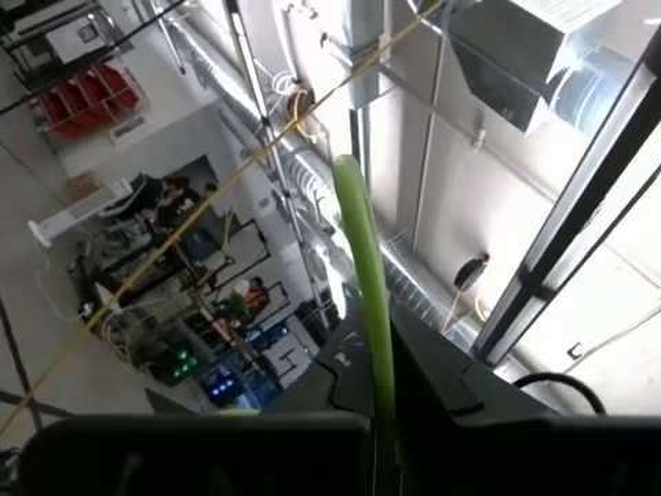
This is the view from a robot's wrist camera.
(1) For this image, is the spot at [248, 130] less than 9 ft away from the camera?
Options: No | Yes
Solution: No
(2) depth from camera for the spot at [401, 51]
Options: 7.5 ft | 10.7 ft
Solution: 10.7 ft
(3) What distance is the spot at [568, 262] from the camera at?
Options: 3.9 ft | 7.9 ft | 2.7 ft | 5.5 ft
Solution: 5.5 ft
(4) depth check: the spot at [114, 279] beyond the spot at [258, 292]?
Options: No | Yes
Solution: No
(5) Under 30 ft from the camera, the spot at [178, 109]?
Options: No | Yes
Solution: Yes
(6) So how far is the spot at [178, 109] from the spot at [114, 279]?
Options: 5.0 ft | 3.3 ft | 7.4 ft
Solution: 7.4 ft
